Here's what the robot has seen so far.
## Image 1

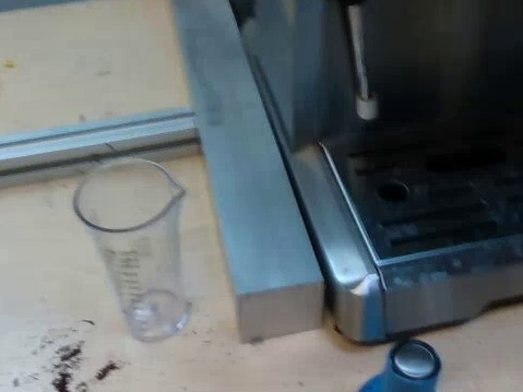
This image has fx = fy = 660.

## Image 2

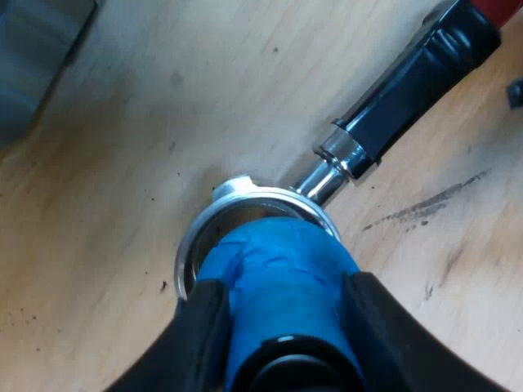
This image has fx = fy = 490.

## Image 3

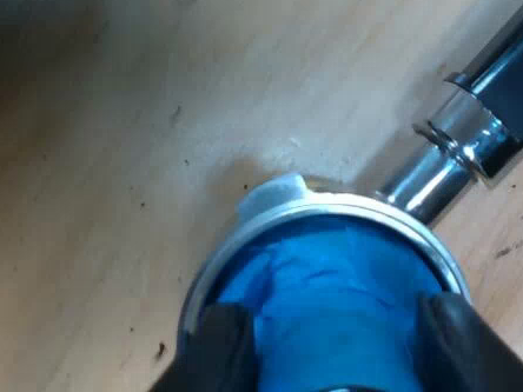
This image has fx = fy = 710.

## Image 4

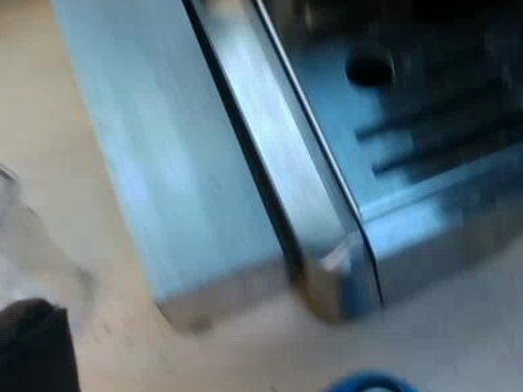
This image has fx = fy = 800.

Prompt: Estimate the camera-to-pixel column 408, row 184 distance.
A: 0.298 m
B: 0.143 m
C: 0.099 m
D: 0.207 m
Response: A

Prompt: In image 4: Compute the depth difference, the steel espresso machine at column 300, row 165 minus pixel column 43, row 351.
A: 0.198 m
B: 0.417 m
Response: A

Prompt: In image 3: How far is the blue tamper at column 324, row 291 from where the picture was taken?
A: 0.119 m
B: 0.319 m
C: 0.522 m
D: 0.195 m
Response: A

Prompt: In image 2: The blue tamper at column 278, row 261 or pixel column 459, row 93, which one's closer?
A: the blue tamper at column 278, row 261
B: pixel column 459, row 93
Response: A

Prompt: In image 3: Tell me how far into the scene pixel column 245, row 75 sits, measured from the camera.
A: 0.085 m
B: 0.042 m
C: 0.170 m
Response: C

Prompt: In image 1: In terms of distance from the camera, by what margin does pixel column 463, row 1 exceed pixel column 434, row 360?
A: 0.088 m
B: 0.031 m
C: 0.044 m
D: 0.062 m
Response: A

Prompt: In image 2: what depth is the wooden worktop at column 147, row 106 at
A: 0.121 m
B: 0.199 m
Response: B

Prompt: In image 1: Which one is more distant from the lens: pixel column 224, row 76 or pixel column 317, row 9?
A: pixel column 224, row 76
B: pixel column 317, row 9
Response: A

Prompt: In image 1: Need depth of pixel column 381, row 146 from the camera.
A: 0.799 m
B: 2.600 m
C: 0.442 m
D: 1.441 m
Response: C

